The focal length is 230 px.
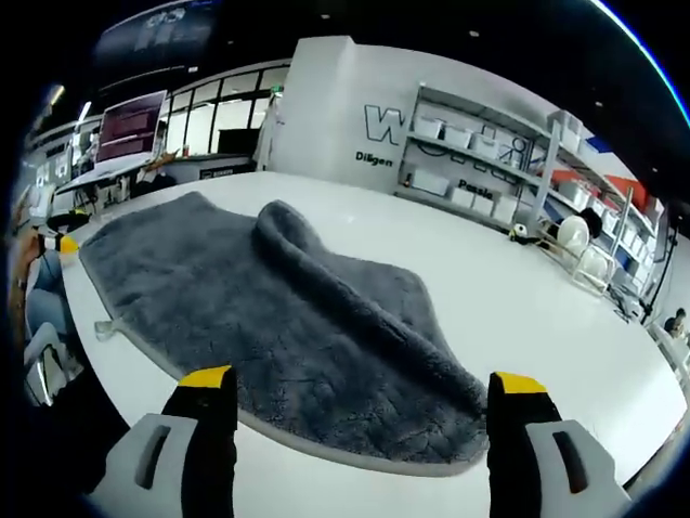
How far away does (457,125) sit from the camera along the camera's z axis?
2.117 meters

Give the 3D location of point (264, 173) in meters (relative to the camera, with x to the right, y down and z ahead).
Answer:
(-0.433, -0.460, 1.133)

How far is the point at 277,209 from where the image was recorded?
13.63 inches

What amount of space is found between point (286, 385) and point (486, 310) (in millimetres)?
299

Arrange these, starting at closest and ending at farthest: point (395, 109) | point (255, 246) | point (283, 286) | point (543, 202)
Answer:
1. point (283, 286)
2. point (255, 246)
3. point (543, 202)
4. point (395, 109)

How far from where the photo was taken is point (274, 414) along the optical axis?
128 mm

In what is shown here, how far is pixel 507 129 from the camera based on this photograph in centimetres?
189.9

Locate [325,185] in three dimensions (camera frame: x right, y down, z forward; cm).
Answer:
(-9.0, -33.5, 101.7)

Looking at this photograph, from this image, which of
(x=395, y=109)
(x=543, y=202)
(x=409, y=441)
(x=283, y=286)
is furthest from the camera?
(x=395, y=109)

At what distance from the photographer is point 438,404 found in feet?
0.490

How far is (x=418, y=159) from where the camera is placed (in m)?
2.409

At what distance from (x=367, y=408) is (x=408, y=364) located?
2.13 inches

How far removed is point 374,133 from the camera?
8.022 ft

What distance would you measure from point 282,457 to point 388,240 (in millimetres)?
442

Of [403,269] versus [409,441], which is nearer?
[409,441]

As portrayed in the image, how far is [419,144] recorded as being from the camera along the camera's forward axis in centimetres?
233.3

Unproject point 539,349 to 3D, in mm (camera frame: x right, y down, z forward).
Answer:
(275, 125, 220)

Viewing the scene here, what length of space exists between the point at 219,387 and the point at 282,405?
7.7 cm

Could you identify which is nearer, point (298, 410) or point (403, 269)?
point (298, 410)

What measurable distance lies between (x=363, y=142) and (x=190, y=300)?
108.37 inches

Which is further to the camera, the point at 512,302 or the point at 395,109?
the point at 395,109

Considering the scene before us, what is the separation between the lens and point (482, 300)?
0.320 m

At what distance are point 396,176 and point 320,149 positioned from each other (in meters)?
0.974
